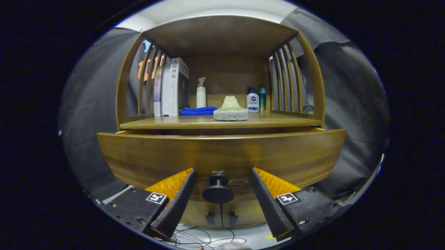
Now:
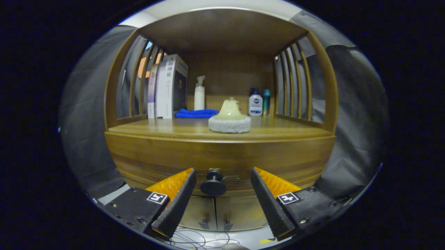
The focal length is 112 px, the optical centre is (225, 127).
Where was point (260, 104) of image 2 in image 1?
[256, 101]
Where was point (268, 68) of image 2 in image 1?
[263, 68]
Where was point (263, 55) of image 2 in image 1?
[258, 56]
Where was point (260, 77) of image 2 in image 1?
[256, 77]
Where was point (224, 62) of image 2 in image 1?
[222, 64]
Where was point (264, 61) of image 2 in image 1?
[259, 62]
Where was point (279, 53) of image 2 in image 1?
[272, 54]
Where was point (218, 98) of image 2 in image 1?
[218, 96]
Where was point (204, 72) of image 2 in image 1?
[205, 74]
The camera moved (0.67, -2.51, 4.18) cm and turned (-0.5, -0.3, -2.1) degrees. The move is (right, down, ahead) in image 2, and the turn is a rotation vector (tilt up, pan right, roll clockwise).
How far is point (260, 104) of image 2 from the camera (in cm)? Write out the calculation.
In image 1: (256, 101)
Lens distortion: too large to triangulate
Depth: about 46.7 cm
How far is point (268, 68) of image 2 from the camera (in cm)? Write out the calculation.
In image 1: (263, 68)
Lens distortion: too large to triangulate
Depth: about 46.0 cm
